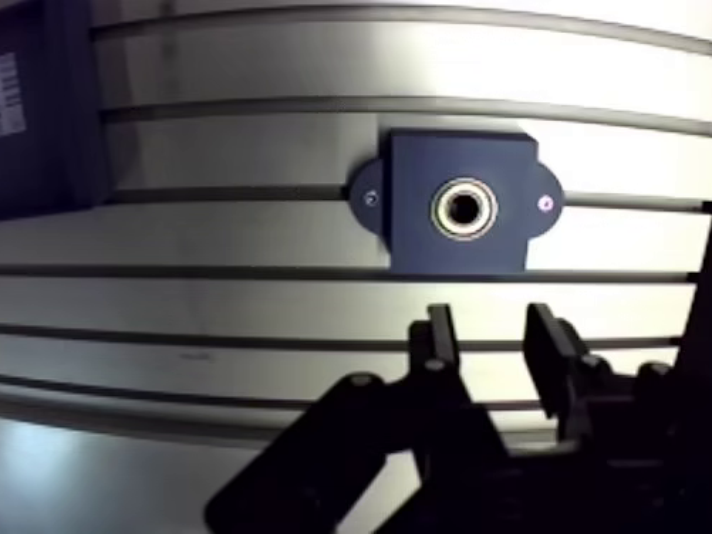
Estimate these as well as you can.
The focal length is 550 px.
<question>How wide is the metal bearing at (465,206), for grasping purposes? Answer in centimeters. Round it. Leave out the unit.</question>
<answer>3</answer>
